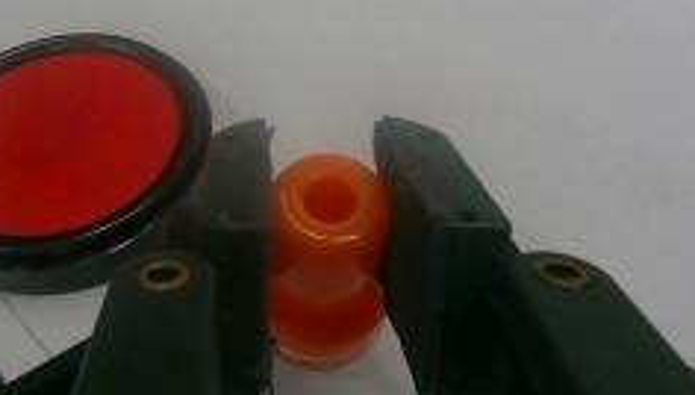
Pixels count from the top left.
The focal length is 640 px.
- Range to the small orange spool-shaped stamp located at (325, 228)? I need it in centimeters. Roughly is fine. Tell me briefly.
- Measured from the camera, the small orange spool-shaped stamp located at (325, 228) is 9 cm away.
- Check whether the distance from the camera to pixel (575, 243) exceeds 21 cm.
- Nope
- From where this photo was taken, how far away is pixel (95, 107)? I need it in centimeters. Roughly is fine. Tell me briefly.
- The camera sees pixel (95, 107) at a depth of 14 cm.
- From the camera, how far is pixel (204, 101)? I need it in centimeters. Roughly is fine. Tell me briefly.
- The camera sees pixel (204, 101) at a depth of 15 cm.
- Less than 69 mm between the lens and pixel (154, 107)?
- Nope
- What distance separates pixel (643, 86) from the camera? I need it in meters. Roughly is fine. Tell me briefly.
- The depth of pixel (643, 86) is 0.18 m.
